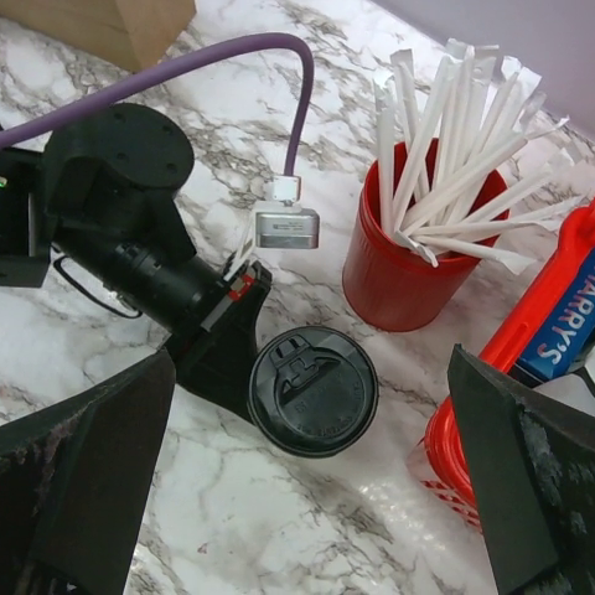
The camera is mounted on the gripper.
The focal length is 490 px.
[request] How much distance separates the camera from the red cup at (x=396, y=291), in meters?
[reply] About 0.384 m from the camera.
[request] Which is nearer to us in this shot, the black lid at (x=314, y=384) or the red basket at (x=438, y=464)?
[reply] Pretty sure it's the red basket.
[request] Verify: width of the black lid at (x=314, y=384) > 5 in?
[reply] No.
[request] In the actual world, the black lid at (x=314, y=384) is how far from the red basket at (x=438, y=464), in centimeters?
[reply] Around 13.3 cm, point to point.
